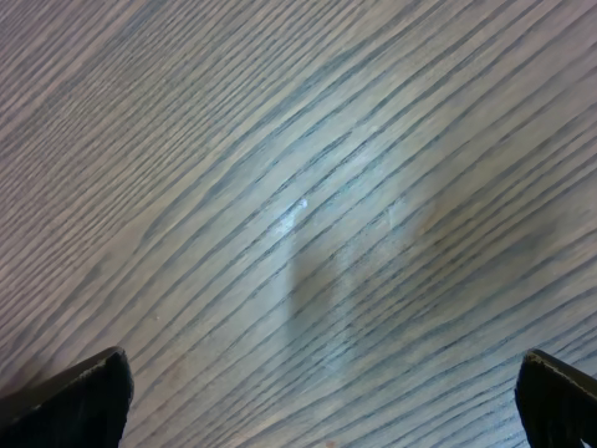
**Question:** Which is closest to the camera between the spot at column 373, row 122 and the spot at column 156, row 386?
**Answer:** Between the spot at column 373, row 122 and the spot at column 156, row 386, the lens is nearest to the spot at column 373, row 122.

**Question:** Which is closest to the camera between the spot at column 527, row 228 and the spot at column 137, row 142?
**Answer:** Between the spot at column 527, row 228 and the spot at column 137, row 142, the lens is nearest to the spot at column 527, row 228.

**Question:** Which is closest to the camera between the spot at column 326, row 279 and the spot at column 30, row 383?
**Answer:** Between the spot at column 326, row 279 and the spot at column 30, row 383, the lens is nearest to the spot at column 326, row 279.

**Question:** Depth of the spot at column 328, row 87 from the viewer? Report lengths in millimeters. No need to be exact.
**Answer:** Looking through the camera, the spot at column 328, row 87 is about 186 mm away.

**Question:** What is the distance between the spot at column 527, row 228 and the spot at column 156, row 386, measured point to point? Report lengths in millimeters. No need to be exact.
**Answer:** Between the spot at column 527, row 228 and the spot at column 156, row 386, the distance is 200 mm.

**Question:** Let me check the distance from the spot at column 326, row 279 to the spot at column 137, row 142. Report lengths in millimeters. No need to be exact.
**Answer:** The distance from the spot at column 326, row 279 to the spot at column 137, row 142 is 119 mm.

